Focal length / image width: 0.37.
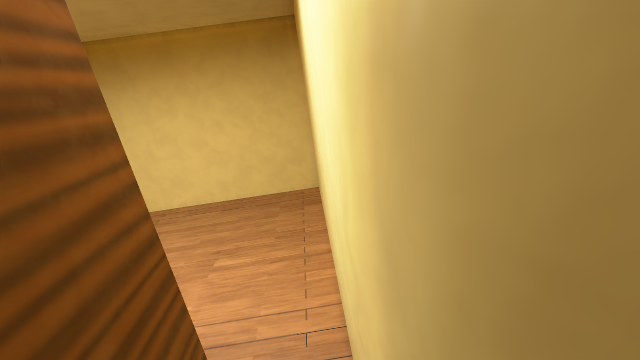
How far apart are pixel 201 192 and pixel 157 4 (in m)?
3.33

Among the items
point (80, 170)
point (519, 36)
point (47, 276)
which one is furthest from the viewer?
point (80, 170)

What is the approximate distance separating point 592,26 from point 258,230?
4161 millimetres

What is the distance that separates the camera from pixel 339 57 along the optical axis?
56.9 centimetres

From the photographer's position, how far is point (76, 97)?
1.183 feet

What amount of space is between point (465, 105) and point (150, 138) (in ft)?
19.44

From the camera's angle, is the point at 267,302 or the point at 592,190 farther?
the point at 267,302

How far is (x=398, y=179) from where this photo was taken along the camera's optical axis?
0.30 metres

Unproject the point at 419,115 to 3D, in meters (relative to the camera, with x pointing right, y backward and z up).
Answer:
(0.087, -0.218, 0.056)

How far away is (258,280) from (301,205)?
1.97m

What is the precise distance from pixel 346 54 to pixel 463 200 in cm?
41.1

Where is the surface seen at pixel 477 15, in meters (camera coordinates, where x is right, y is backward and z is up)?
(0.084, -0.134, 0.088)

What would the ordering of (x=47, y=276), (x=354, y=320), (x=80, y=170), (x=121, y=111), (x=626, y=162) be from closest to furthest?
(x=626, y=162) < (x=47, y=276) < (x=80, y=170) < (x=354, y=320) < (x=121, y=111)

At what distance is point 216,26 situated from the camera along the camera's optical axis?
4404mm

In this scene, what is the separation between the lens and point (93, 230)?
35.6cm

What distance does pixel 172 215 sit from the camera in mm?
5066

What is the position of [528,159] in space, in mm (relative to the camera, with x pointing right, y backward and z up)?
(97, -116, 9)

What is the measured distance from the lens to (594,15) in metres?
0.08

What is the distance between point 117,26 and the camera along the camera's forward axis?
12.630 ft

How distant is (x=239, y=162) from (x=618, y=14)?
17.836ft

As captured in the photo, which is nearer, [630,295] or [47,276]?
[630,295]

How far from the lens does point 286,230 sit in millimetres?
3892

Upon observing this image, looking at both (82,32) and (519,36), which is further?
(82,32)
